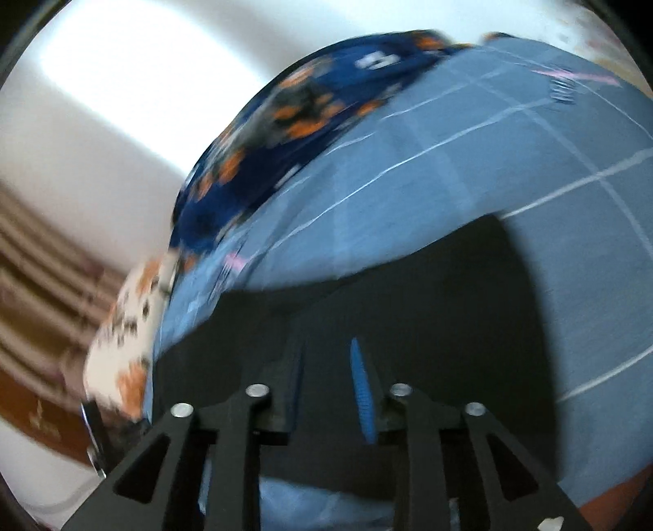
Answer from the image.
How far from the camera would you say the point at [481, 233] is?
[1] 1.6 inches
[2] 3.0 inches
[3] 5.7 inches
[3] 5.7 inches
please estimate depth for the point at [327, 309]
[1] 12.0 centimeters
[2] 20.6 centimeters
[2] 20.6 centimeters
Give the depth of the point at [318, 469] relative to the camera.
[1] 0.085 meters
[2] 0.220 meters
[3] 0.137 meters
[3] 0.137 meters
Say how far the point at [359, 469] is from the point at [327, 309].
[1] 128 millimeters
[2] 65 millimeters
[1] 128 millimeters
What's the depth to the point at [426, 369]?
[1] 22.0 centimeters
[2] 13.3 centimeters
[2] 13.3 centimeters
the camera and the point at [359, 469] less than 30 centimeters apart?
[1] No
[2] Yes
[2] Yes
